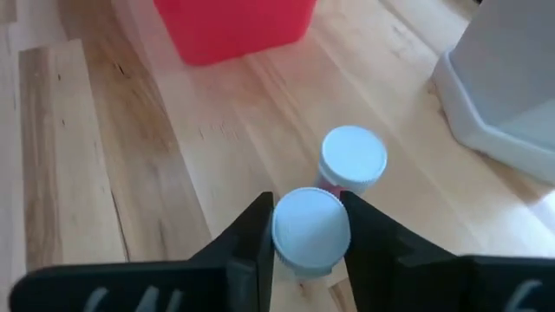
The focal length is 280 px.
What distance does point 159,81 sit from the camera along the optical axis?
0.21 metres

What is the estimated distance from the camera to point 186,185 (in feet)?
0.54

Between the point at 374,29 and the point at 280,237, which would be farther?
the point at 374,29

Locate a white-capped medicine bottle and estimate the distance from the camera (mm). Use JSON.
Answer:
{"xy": [311, 233], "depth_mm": 89}

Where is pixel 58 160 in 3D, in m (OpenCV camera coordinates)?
(-0.137, 0.002, 0.169)

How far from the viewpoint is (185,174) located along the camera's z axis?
169 mm

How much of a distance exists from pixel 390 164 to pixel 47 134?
0.722 feet

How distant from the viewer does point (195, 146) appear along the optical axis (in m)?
0.18

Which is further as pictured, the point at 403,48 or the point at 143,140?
the point at 403,48

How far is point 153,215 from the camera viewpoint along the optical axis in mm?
155

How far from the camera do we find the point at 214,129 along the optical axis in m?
0.19

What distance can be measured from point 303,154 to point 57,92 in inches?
7.02

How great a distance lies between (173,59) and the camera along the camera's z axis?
0.718ft

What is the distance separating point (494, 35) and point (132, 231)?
0.22 meters

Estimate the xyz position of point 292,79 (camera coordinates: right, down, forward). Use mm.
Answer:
(7, -59, 215)

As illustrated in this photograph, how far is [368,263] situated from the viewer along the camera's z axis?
73 millimetres

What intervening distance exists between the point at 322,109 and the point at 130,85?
14.0cm

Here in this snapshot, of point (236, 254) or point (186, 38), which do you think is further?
point (186, 38)
